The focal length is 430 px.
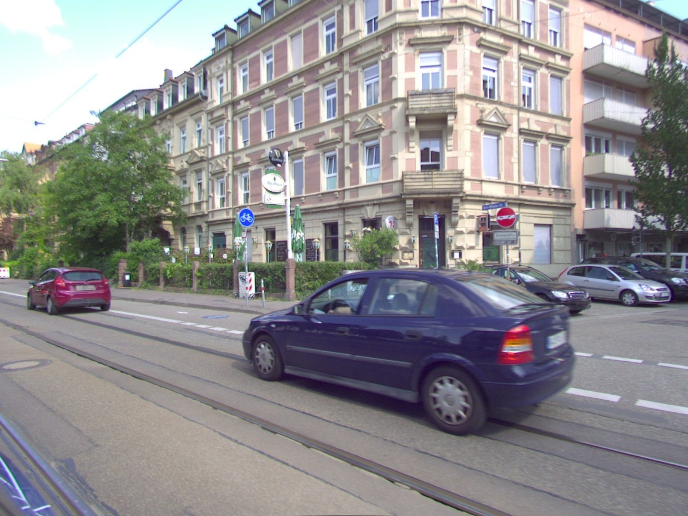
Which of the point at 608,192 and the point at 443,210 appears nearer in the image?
the point at 443,210

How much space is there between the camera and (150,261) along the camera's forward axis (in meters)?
24.4

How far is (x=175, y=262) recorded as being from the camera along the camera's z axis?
2351 centimetres

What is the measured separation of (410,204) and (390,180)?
6.00 feet

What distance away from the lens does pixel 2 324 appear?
10.7 meters

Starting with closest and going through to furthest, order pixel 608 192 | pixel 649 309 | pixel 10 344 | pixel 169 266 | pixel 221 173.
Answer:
pixel 649 309
pixel 10 344
pixel 169 266
pixel 608 192
pixel 221 173

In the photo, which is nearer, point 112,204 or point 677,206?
point 677,206

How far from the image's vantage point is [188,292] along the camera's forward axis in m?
20.5

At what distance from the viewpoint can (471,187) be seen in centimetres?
1945

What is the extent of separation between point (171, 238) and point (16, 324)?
2458 centimetres

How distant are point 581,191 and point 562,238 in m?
2.90

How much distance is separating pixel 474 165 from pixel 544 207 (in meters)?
4.99

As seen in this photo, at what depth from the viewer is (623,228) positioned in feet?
78.3

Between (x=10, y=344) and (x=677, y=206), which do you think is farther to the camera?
(x=677, y=206)

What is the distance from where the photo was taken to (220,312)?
41.9 feet

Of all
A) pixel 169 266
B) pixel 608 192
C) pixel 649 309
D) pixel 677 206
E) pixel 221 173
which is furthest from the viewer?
pixel 221 173

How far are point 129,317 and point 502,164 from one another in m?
16.9

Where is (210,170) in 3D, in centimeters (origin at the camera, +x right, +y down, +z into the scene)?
(-934, -601, 3015)

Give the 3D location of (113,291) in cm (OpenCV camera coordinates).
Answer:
(-698, 99, 1306)

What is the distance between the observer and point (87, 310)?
46.3 feet

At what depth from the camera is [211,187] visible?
30.6 m

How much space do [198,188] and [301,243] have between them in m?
15.5

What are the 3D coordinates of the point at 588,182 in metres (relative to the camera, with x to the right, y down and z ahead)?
(13.34, -3.97, 23.28)
